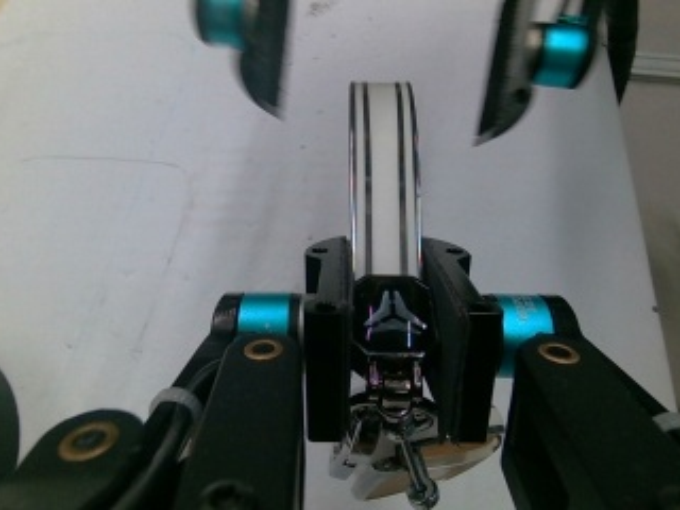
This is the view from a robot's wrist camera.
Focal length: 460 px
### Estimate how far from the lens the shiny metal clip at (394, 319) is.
Close to 89 millimetres.

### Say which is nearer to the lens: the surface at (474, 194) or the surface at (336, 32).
The surface at (474, 194).

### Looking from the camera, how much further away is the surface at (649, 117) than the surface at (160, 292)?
The surface at (649, 117) is 831 millimetres farther back.

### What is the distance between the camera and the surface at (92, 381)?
239 millimetres or so.

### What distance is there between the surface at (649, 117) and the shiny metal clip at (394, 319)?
1283 millimetres

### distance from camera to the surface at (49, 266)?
Somewhere near 275 millimetres.

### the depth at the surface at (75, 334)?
I'd estimate 252 millimetres.

